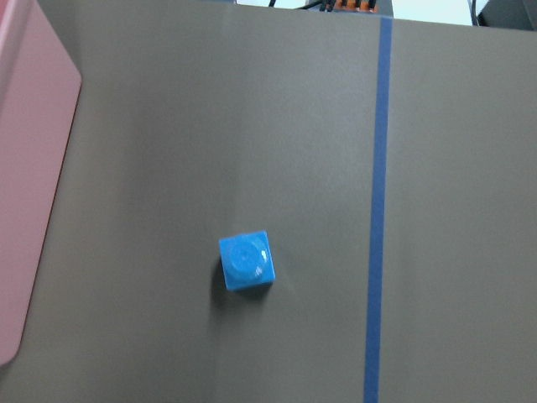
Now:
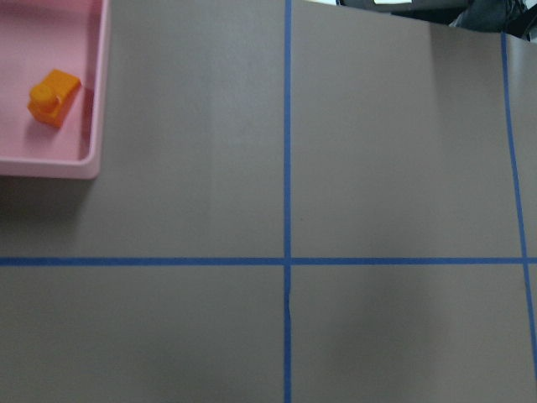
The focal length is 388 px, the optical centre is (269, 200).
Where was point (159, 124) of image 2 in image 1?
[135, 260]
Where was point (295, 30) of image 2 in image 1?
[400, 81]
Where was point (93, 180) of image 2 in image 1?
[9, 365]
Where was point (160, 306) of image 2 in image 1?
out of view
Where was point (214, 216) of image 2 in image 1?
out of view
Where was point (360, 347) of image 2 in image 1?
out of view
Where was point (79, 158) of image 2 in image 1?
out of view
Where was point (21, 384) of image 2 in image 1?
out of view
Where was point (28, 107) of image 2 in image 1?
out of view
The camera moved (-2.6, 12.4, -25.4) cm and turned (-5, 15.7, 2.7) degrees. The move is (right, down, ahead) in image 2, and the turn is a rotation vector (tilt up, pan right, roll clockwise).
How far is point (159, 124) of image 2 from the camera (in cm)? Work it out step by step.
Match in image 1: (135, 260)
Lens distortion: small
With the camera's turn undone = (135, 260) rotated by (5, -15.7, -2.7) degrees = (5, 242)
Disparity in x = 5 − 159 = -154 px
Pixels from centre = 5 − 269 = -264 px
Depth = (focal length × move right − pixels from centre × move ahead) / disparity = (388 × (-2.6) − (-264) × (-25.4)) / (-154) = (-1008.8 − 6705.6) / (-154) = -7714.4 / (-154) = 50.1 cm
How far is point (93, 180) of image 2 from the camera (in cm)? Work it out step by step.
Match in image 1: (9, 365)
Lens distortion: small
With the camera's turn undone = (9, 365) rotated by (5, -15.7, -2.7) degrees = (-158, 381)
Disparity in x = -158 − 93 = -251 px
Pixels from centre = -158 − 269 = -427 px
Depth = (focal length × move right − pixels from centre × move ahead) / disparity = (388 × (-2.6) − (-427) × (-25.4)) / (-251) = (-1008.8 − 10845.8) / (-251) = -11854.6 / (-251) = 47.2 cm
